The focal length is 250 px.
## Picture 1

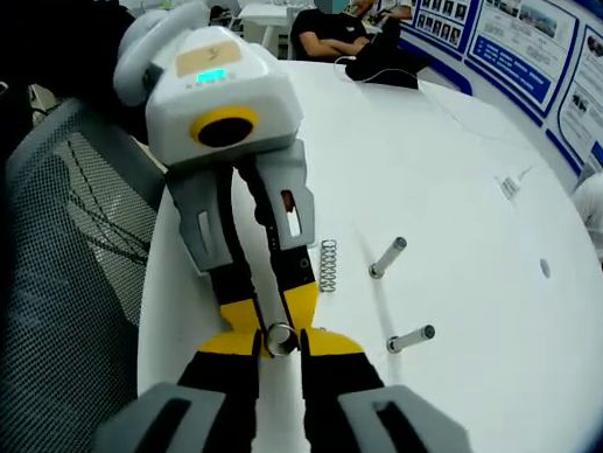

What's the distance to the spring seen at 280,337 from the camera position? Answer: about 132 mm
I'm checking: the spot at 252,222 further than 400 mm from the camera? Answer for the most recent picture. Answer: no
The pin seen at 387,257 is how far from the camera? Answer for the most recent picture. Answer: about 207 mm
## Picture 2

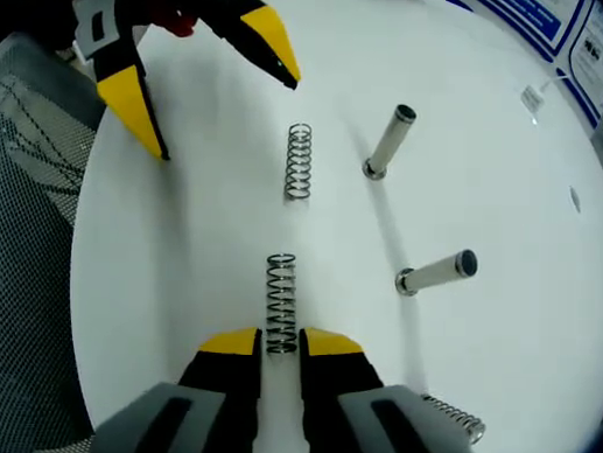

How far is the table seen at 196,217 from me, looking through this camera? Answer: about 140 mm
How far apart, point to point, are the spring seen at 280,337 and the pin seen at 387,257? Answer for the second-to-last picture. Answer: about 121 mm
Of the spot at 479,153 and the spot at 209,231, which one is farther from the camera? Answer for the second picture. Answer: the spot at 479,153
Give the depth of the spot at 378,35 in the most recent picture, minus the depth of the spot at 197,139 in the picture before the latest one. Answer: 147 mm
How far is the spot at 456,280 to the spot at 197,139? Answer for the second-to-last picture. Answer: about 290 mm
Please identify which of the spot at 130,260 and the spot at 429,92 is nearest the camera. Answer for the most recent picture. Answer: the spot at 130,260
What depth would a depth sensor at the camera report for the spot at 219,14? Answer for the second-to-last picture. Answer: about 2459 mm
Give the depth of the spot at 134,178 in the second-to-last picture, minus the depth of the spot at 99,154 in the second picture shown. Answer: 87 mm
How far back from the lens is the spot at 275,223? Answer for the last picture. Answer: about 143 mm
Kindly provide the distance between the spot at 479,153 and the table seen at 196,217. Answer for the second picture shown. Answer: about 243 mm
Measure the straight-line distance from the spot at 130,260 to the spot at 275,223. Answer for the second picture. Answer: about 97 mm
